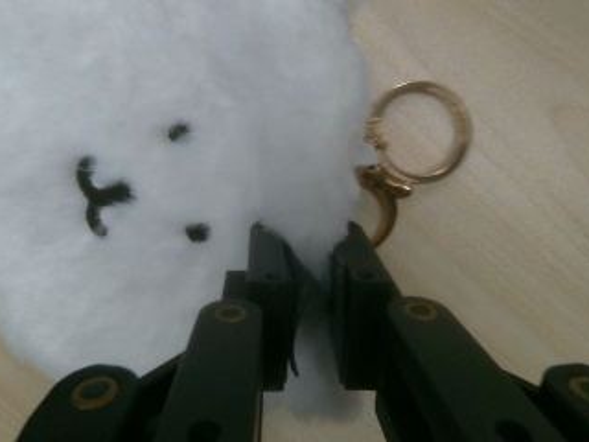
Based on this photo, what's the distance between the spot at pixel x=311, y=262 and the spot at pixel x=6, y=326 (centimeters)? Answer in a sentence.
Between the spot at pixel x=311, y=262 and the spot at pixel x=6, y=326, the distance is 13.1 centimeters.
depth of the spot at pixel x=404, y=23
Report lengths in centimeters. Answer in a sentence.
The spot at pixel x=404, y=23 is at a depth of 13.9 centimeters.
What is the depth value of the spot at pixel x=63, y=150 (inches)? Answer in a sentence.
The spot at pixel x=63, y=150 has a depth from the camera of 4.8 inches.
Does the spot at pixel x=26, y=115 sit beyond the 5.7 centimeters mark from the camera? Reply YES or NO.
YES.
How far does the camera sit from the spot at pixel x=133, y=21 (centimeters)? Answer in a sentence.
The range from the camera to the spot at pixel x=133, y=21 is 10.6 centimeters.
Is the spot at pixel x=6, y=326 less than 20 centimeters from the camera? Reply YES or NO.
YES.
